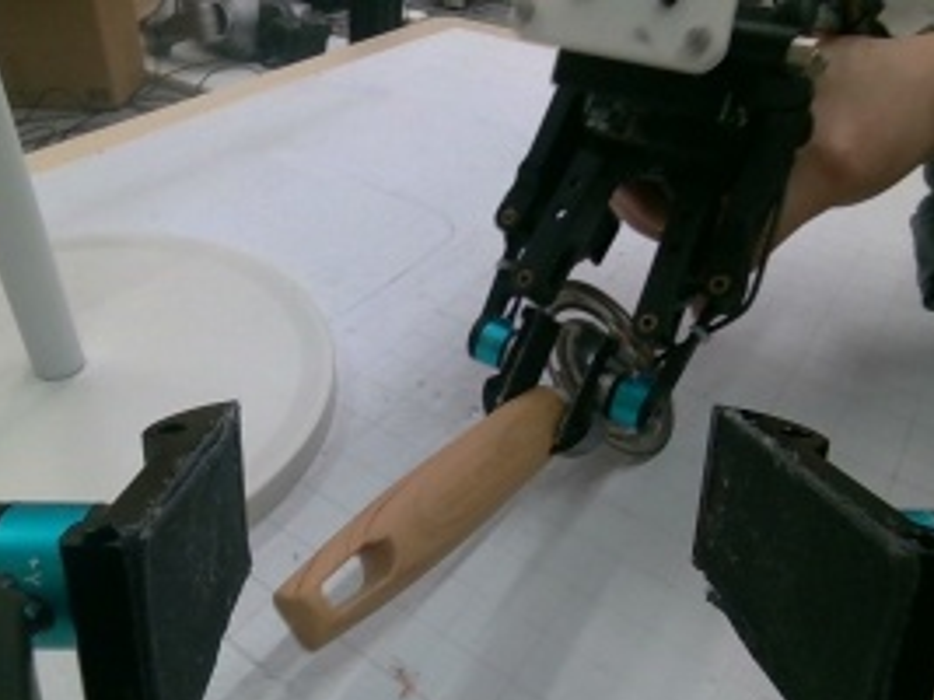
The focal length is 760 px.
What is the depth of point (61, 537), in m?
0.07
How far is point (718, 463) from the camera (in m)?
0.10
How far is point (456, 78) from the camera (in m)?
0.59
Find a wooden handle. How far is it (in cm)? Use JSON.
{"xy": [411, 526], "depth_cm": 18.6}
